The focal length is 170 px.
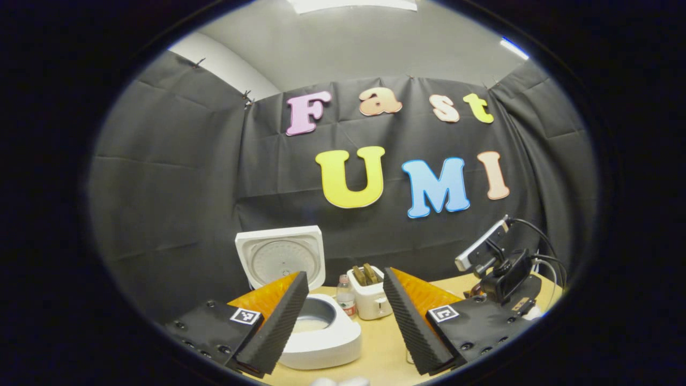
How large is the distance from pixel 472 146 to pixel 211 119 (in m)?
1.578

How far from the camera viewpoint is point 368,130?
882 mm

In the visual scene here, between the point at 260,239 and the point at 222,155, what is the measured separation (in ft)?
2.510

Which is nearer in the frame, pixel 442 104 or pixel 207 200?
pixel 207 200

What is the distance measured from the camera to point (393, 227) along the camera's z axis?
2.682 ft

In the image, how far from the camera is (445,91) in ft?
2.635

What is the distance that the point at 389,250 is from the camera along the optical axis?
813mm

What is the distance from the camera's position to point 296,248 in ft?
1.576

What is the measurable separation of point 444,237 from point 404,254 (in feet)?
0.786

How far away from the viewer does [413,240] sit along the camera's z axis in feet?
2.603

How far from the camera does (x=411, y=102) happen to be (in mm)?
841

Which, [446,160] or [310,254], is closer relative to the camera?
[310,254]

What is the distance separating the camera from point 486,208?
28.17 inches

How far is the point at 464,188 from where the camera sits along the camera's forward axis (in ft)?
2.480

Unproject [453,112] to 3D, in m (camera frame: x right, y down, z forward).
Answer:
(0.697, -0.579, 0.791)

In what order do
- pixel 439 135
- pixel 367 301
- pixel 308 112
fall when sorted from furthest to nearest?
pixel 308 112
pixel 439 135
pixel 367 301

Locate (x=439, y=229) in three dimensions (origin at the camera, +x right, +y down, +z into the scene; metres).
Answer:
(0.500, 0.206, 0.769)

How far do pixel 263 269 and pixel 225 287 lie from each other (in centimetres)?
54.7

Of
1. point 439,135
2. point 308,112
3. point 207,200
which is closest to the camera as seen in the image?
point 207,200

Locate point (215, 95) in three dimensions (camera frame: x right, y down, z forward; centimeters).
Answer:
(-83.3, -73.9, 70.1)

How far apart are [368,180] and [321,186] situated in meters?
0.247

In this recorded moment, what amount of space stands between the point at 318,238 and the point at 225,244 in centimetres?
66.8

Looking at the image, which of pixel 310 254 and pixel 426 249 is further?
pixel 426 249
